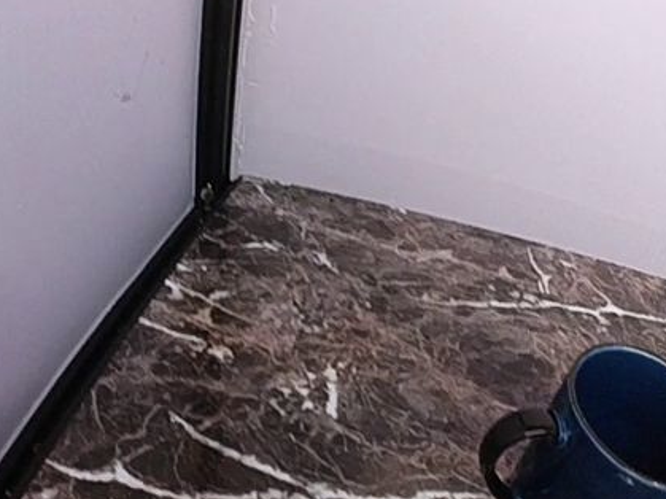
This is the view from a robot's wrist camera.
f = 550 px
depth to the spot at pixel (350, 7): 46.5 cm.
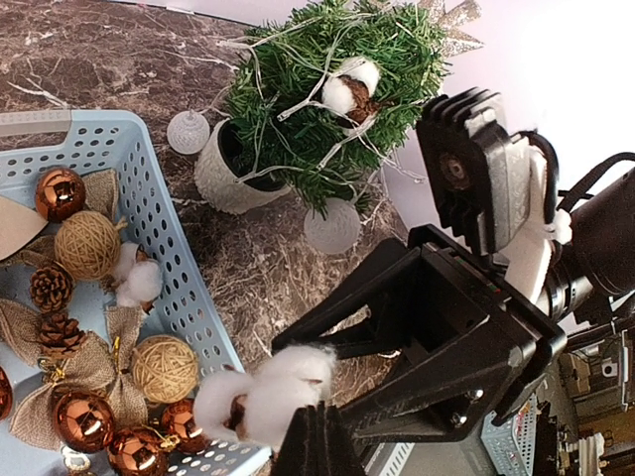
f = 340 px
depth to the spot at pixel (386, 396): 10.9 cm.
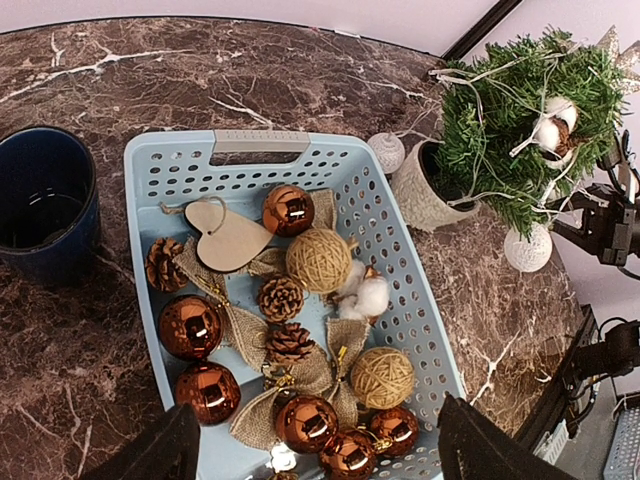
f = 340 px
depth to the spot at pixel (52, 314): 20.2 cm.
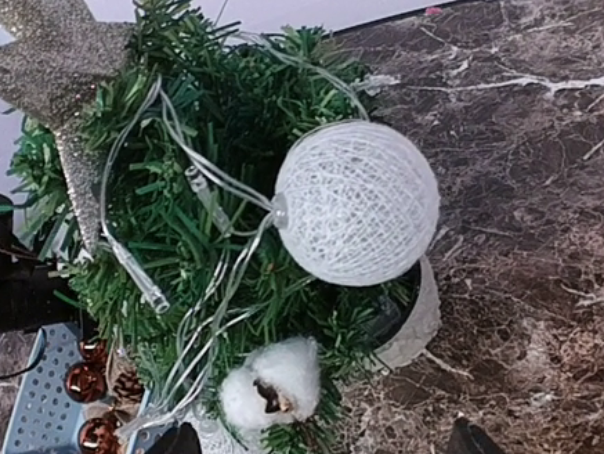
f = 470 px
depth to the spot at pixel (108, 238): 13.3 cm.
